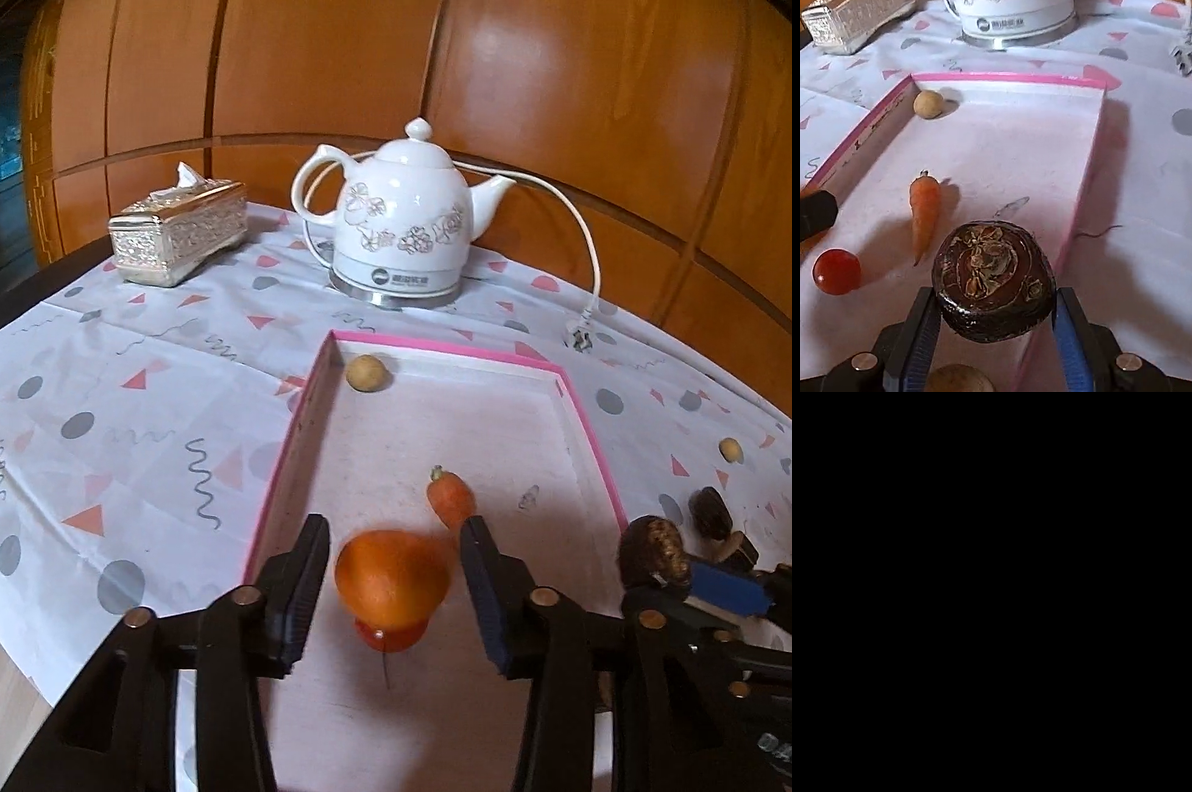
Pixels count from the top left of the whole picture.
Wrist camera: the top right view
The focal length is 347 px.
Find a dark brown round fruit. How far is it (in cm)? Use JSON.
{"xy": [994, 283], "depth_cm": 11.2}
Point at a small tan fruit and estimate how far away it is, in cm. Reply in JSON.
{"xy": [928, 103], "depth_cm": 28.8}
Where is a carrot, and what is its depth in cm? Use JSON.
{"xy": [923, 213], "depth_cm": 21.0}
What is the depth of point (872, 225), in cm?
23.0
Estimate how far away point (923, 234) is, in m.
0.21
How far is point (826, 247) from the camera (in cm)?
22.6
